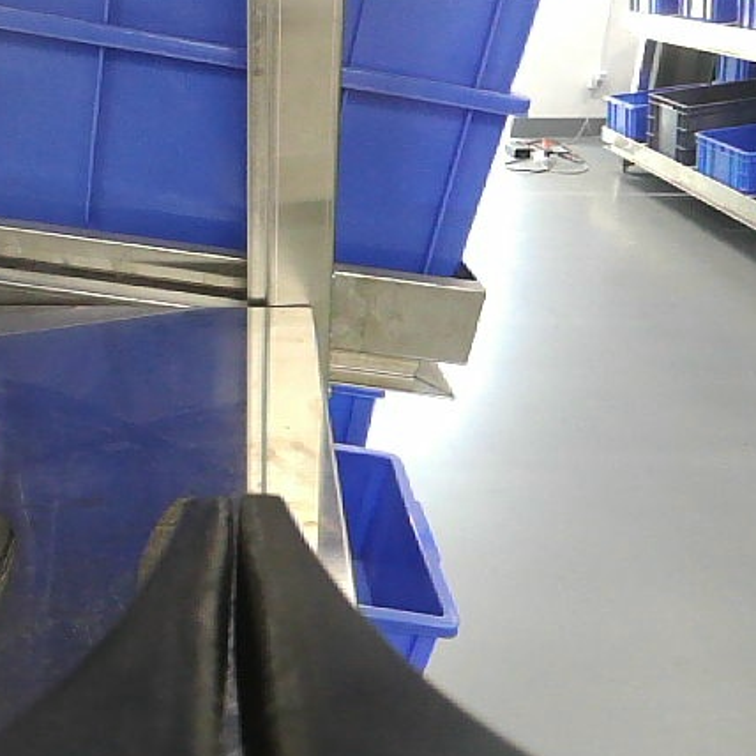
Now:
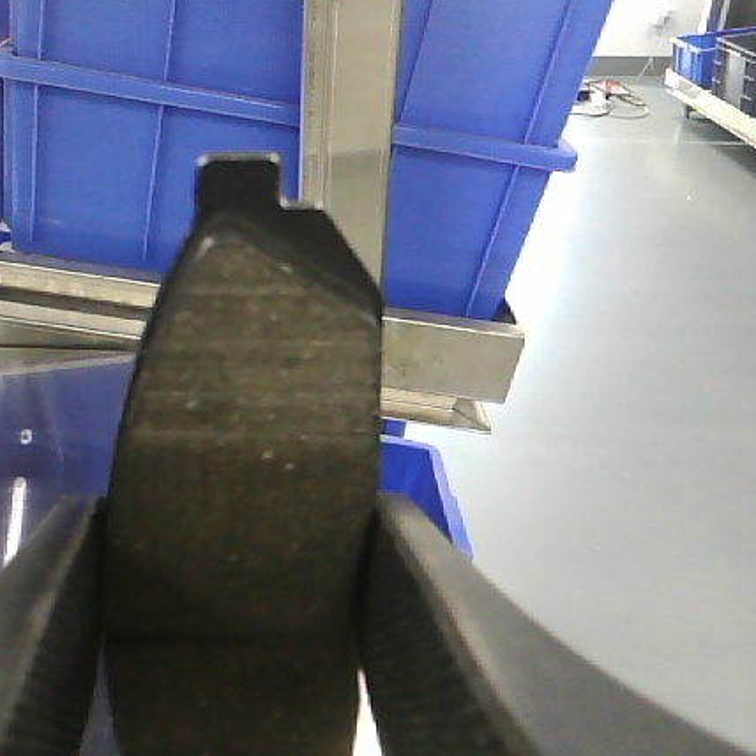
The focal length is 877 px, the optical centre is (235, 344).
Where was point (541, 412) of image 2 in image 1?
[500, 442]
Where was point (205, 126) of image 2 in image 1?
[149, 70]
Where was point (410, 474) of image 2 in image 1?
[371, 484]
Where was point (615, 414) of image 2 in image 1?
[573, 442]
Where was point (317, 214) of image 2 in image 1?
moved
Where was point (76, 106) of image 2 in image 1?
[13, 51]
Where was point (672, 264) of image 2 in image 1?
[619, 302]
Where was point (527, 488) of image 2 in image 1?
[490, 514]
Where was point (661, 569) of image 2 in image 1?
[629, 590]
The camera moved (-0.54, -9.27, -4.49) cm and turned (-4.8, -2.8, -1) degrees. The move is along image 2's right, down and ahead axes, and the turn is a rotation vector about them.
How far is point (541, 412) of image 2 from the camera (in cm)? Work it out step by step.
In image 1: (500, 442)
Lens distortion: small
With the camera's turn undone = (500, 442) rotated by (4.8, 2.8, 1) degrees = (545, 374)
Parallax in y = 374 − 412 = -38 px
Pixels from centre = 374 − 344 = 30 px
Depth = (focal length × move down − pixels from centre × move ahead) ÷ parallax = (877 × (-9.27) − 30 × (-4.49)) ÷ (-38) = (-8129.79 − (-134.7)) ÷ (-38) = -7995.09 ÷ (-38) = 210.4 cm
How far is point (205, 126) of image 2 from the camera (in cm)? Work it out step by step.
In image 1: (149, 70)
Lens distortion: small
With the camera's turn undone = (149, 70) rotated by (4.8, 2.8, 1) degrees = (196, -13)
Parallax in y = -13 − 126 = -139 px
Pixels from centre = -13 − 344 = -357 px
Depth = (focal length × move down − pixels from centre × move ahead) ÷ parallax = (877 × (-9.27) − (-357) × (-4.49)) ÷ (-139) = (-8129.79 − 1602.93) ÷ (-139) = -9732.72 ÷ (-139) = 70.0 cm
